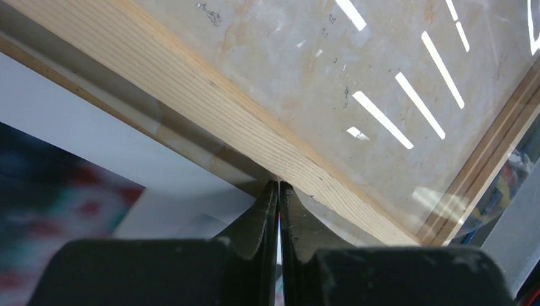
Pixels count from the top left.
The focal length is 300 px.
[request] Measure the straight-line distance from the point at (x=65, y=8) to the point at (x=211, y=57).
[1] 3.2 cm
[2] 2.1 cm
[3] 4.9 cm
[reply] [3] 4.9 cm
[request] Taking depth into account, what's the distance between the point at (x=334, y=0) and the point at (x=189, y=84)?
[1] 2.5 cm
[2] 1.4 cm
[3] 4.5 cm
[4] 8.2 cm
[reply] [4] 8.2 cm
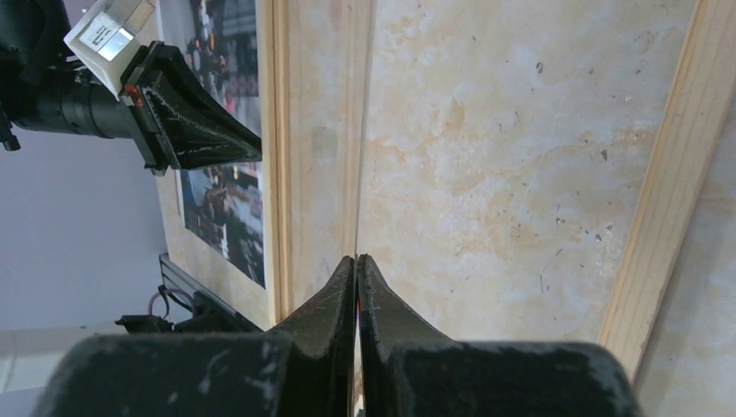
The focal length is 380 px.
[request] Measure the straight-line distance from the point at (x=259, y=69) to the point at (x=366, y=69).
[1] 6.0 cm
[2] 13.3 cm
[reply] [2] 13.3 cm
[request] Taking depth into account, what's the distance between the point at (x=363, y=145) and the point at (x=29, y=385)?
[1] 25.1 cm
[2] 45.9 cm
[reply] [2] 45.9 cm
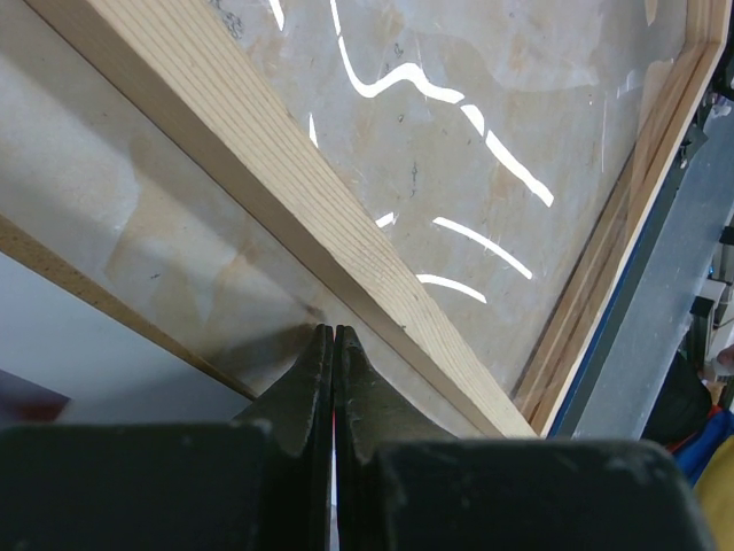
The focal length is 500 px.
[request] Measure the straight-line distance from the point at (x=102, y=153) to the point at (x=514, y=375).
[1] 13.7 cm
[2] 50.2 cm
[3] 7.2 cm
[4] 26.2 cm
[reply] [4] 26.2 cm
[request] Taking depth into account, what's the distance between the point at (x=185, y=92) and the point at (x=174, y=75)?
[reply] 0.3 cm
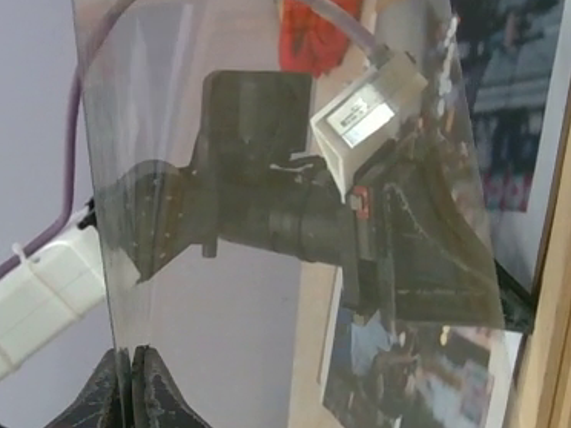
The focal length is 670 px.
[request] Measure the straight-line distance from the point at (x=23, y=411) to the point at (x=547, y=146).
[1] 123.6 cm
[2] 426.8 cm
[3] 229.6 cm
[4] 66.5 cm
[reply] [4] 66.5 cm
[request] Taking depth into account, what's the distance between the point at (x=54, y=152) and the point at (x=0, y=227)?
[1] 11.7 cm
[2] 16.6 cm
[reply] [1] 11.7 cm
